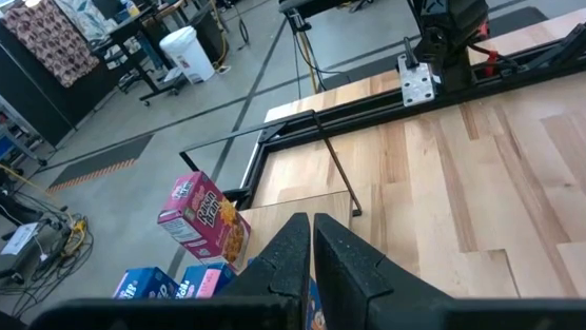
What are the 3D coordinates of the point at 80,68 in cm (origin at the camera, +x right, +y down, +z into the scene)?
(-335.5, -153.1, 523.2)

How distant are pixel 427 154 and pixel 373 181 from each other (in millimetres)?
88

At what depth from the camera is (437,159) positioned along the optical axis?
497 mm

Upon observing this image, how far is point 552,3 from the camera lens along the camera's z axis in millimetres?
2144

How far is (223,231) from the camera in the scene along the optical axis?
43.2 cm

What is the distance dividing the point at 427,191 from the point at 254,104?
2.69 metres

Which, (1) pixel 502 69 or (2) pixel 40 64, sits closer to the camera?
(1) pixel 502 69

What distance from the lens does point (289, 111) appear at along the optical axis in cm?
79.5

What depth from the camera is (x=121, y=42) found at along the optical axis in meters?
3.99

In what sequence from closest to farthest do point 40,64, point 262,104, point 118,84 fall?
point 262,104
point 40,64
point 118,84

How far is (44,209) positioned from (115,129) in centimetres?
160.2

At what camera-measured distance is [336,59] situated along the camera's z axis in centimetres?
301.1

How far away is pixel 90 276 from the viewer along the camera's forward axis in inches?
85.48

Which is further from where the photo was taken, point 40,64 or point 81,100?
point 81,100

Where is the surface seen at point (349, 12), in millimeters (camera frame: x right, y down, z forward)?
(609, -1661, 3735)

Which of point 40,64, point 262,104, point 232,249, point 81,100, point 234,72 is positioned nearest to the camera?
point 232,249

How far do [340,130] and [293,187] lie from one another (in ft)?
0.47

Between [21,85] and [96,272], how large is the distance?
383.8 cm

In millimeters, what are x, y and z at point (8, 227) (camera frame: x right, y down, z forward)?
(-2822, 618, 3242)

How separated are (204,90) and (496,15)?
2.91 m

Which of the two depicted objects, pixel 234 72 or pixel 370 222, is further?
pixel 234 72

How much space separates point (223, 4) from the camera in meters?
5.63

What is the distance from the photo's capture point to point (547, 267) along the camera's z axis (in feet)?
1.10
